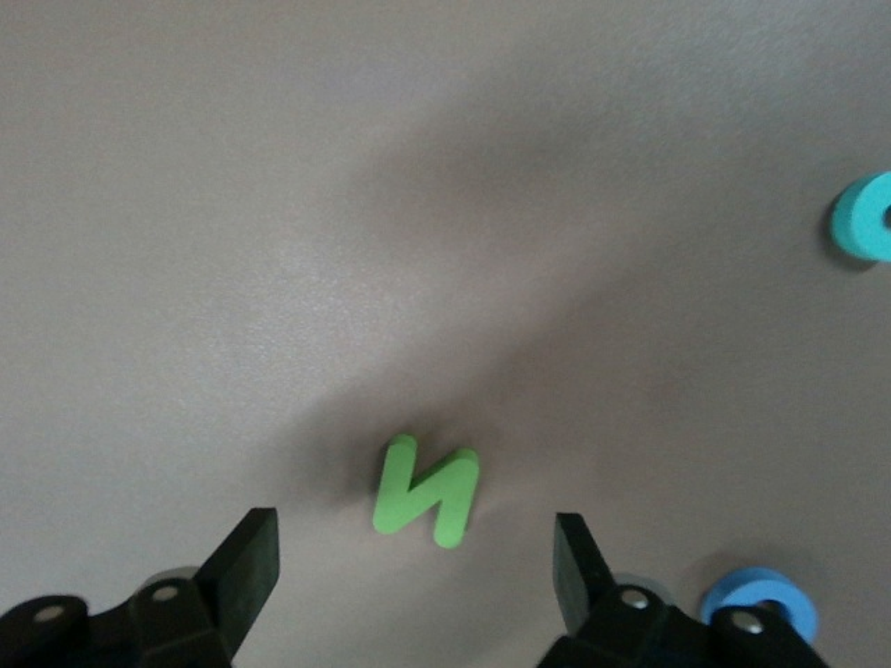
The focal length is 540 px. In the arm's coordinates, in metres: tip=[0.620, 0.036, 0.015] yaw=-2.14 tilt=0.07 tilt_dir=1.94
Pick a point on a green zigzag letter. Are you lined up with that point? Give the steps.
Green zigzag letter: at (447, 483)
Spot straight below the gripper: (421, 518)
Error right in the image ≈ 0.009 m
Error up in the image ≈ 0.015 m
Image right, in the arm's axes = (cos(yaw), sin(yaw)) = (cos(-2.14), sin(-2.14)) = (-0.539, -0.842)
Image up, in the arm's axes = (-sin(yaw), cos(yaw)) = (0.842, -0.539)
Move = error right * image right + error up * image up = 0.009 * (-0.539, -0.842) + 0.015 * (0.842, -0.539) = (0.008, -0.016) m
Target = tip + move = (0.620, 0.036) + (0.008, -0.016) = (0.628, 0.020) m
Distance to move = sqrt(0.008^2 + (-0.016)^2) = 0.018 m
Lined up (within 0.02 m)? 0.018 < 0.02, so yes
